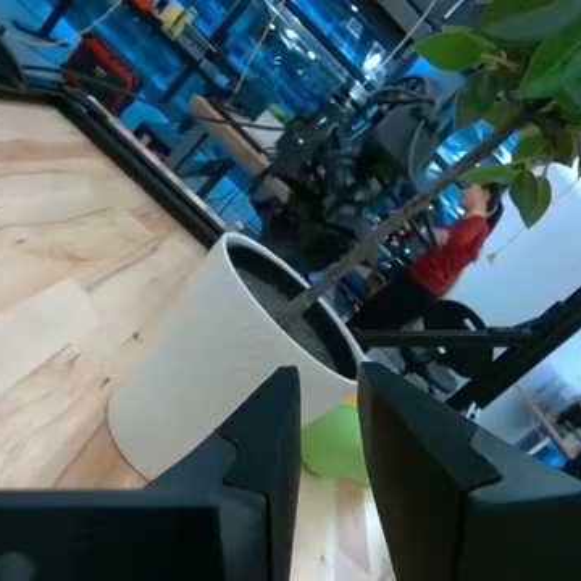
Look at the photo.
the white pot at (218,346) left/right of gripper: left
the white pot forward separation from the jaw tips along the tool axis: 16.6 centimeters
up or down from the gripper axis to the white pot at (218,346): down
